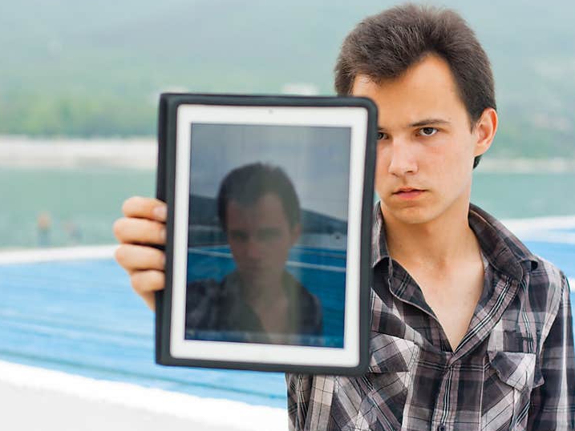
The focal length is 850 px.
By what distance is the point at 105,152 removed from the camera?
27281 millimetres

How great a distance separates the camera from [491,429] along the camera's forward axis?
1.22m

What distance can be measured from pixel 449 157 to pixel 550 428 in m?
0.45

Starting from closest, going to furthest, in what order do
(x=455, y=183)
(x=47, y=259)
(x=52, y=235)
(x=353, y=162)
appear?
(x=353, y=162) → (x=455, y=183) → (x=47, y=259) → (x=52, y=235)

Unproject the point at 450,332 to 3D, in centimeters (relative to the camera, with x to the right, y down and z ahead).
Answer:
(25, 18, 128)

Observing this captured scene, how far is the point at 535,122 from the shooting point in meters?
29.8

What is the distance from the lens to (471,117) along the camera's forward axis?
1.27 metres

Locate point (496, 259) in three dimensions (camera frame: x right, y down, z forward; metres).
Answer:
(0.33, 0.07, 1.34)

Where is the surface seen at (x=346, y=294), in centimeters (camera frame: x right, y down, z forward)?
(6, 8, 86)

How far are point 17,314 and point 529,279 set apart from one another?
3.14 metres

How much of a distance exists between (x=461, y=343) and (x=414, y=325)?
0.07 m

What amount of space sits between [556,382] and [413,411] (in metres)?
0.24

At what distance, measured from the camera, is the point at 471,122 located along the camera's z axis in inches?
50.2

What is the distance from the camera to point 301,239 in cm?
88

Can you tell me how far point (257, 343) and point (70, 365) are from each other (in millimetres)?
2469

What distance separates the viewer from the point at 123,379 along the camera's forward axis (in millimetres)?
3019

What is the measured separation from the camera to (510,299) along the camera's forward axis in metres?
1.28

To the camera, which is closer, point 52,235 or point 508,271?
point 508,271

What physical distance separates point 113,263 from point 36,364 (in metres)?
2.33

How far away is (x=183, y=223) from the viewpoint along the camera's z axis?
2.87 feet

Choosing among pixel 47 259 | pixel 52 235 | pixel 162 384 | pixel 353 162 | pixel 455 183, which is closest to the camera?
pixel 353 162

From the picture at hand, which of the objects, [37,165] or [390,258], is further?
[37,165]

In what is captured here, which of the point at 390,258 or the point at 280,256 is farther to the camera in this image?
the point at 390,258
